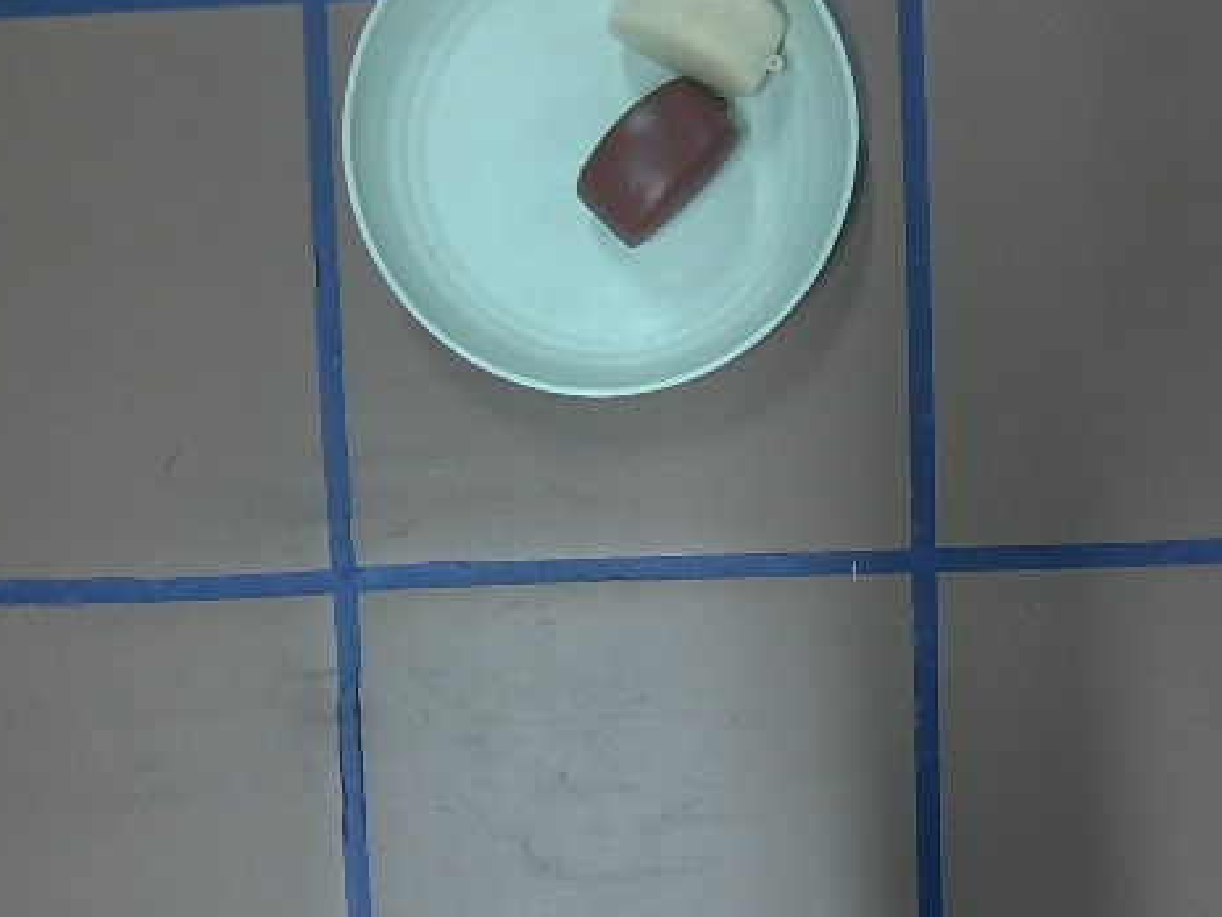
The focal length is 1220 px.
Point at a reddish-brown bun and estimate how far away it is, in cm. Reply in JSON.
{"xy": [659, 164], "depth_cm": 45.7}
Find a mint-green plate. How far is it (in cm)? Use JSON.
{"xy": [491, 222], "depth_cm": 49.6}
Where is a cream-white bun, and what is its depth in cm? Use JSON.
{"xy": [701, 17], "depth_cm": 46.5}
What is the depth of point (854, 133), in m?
0.466
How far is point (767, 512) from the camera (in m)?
0.504
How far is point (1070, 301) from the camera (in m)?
0.495
